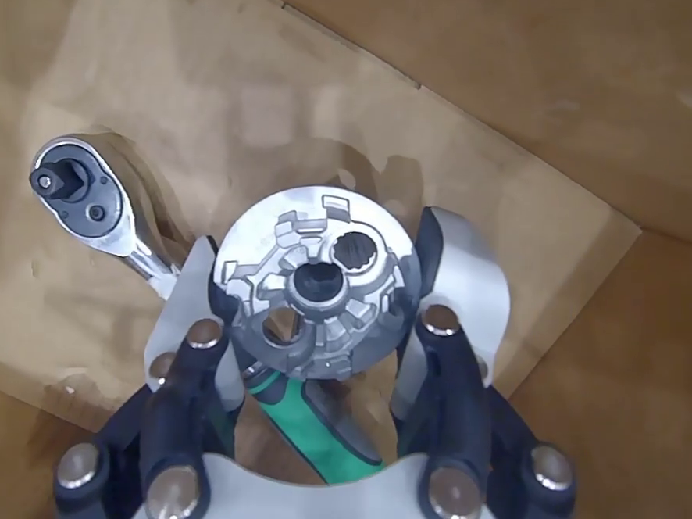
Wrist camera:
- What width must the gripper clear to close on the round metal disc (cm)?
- 5.2 centimetres
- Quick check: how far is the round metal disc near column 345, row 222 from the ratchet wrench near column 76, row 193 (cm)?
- 10.0 centimetres
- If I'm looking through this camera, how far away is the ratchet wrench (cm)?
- 13.1 centimetres
